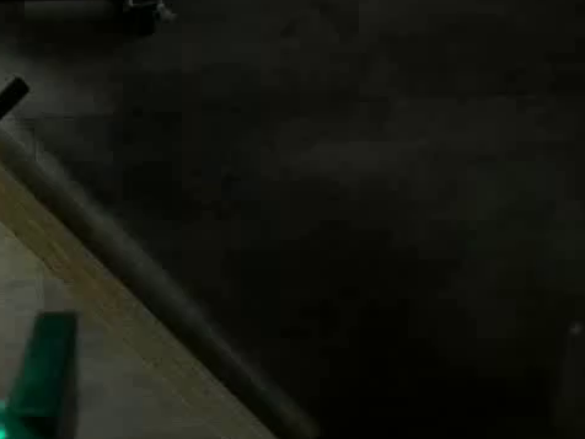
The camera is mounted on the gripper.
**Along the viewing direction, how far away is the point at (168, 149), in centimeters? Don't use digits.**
One hundred twenty-three centimetres

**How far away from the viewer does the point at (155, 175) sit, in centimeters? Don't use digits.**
One hundred twenty-three centimetres

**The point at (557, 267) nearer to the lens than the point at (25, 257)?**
No

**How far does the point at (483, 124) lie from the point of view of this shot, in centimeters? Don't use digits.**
One hundred thirty-six centimetres

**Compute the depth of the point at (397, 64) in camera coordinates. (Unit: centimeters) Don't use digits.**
One hundred thirty-one centimetres

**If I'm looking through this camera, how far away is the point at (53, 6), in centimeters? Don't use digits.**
One hundred fifteen centimetres

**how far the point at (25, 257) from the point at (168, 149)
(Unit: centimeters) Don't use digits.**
Twenty-five centimetres

